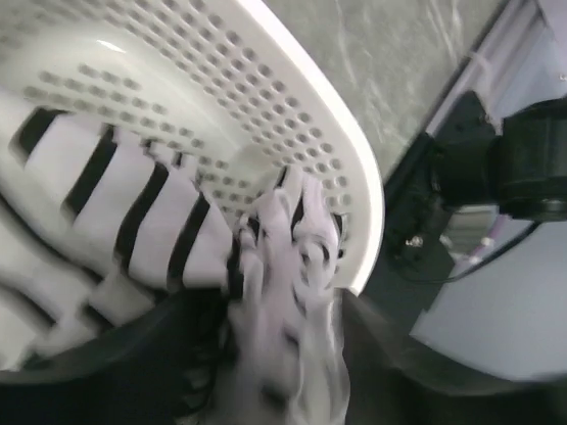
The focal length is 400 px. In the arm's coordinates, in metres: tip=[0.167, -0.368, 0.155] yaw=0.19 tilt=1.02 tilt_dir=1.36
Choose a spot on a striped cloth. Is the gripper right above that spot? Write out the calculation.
Striped cloth: pixel (88, 222)
Where the gripper would land: (167, 278)
Gap right in the image ≈ -0.060 m
Gap up in the image ≈ 0.025 m
Image right, in the arm's axes = (cos(yaw), sin(yaw)) = (cos(0.19), sin(0.19)) = (0.982, 0.189)
Image up, in the arm's axes = (-sin(yaw), cos(yaw)) = (-0.189, 0.982)
Move = gap right · image right + gap up · image up = -0.060 · (0.982, 0.189) + 0.025 · (-0.189, 0.982) = (-0.064, 0.013) m
New position = tip + move = (0.167, -0.368) + (-0.064, 0.013) = (0.103, -0.355) m
Distance to move = √((-0.064)² + 0.013²) = 0.065 m
Lined up (within 0.02 m)? 0.065 ≥ 0.02, so no
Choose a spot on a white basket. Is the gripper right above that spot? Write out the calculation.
White basket: pixel (208, 77)
Where the gripper would land: (167, 278)
Gap right in the image ≈ 0.014 m
Gap up in the image ≈ 0.125 m
Image right, in the arm's axes = (cos(yaw), sin(yaw)) = (cos(0.19), sin(0.19)) = (0.982, 0.189)
Image up, in the arm's axes = (-sin(yaw), cos(yaw)) = (-0.189, 0.982)
Move = gap right · image right + gap up · image up = 0.014 · (0.982, 0.189) + 0.125 · (-0.189, 0.982) = (-0.010, 0.125) m
New position = tip + move = (0.167, -0.368) + (-0.010, 0.125) = (0.157, -0.243) m
Distance to move = √((-0.010)² + 0.125²) = 0.125 m
Lined up (within 0.02 m)? 0.125 ≥ 0.02, so no
